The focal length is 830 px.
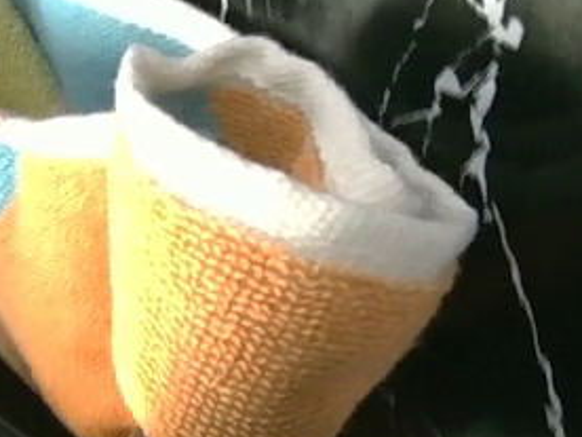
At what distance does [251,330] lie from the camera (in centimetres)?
9.1

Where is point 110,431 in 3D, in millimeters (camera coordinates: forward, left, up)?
(149, 34, -40)

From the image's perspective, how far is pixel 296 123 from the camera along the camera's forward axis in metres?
0.11

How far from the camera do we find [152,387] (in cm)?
10.2

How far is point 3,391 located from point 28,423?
1.0 centimetres

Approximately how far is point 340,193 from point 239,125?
20 mm

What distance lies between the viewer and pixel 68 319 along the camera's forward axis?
13.8 centimetres

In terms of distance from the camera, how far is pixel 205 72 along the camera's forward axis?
112 millimetres

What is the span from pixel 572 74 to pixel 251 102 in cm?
4.0

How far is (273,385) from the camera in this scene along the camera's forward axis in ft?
0.31

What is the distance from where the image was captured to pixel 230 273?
89 mm

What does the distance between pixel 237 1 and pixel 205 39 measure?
0.033ft

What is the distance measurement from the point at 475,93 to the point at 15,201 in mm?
72

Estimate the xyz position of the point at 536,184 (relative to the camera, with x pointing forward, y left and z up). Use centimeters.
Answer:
(10.5, -3.0, 0.4)

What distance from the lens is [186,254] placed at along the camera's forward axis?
0.09 m

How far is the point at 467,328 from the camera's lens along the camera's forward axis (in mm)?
121

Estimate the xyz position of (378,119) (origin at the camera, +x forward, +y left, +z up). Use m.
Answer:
(0.120, -0.012, 0.014)

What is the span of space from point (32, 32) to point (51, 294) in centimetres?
5.3
